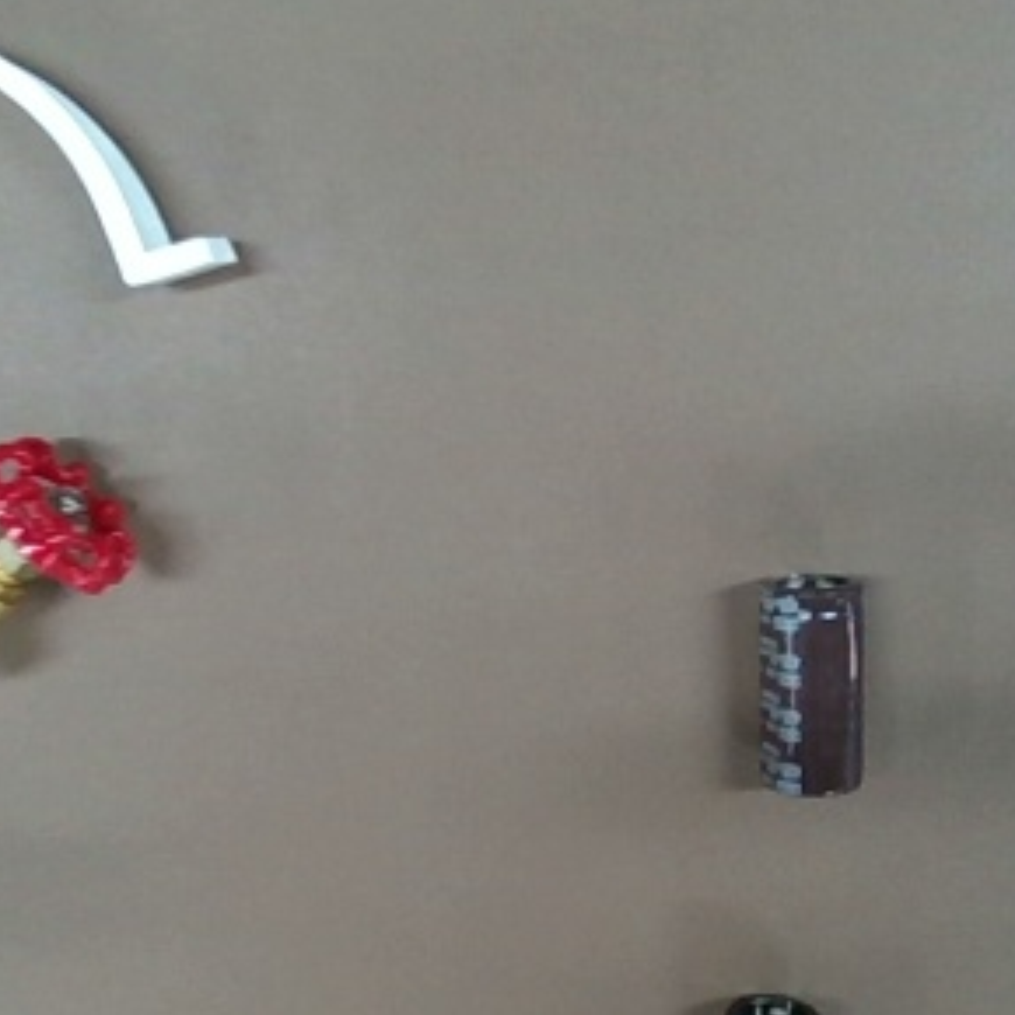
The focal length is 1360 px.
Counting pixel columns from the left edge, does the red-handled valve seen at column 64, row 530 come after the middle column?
no
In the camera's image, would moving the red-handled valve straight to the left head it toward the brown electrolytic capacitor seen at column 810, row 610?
no
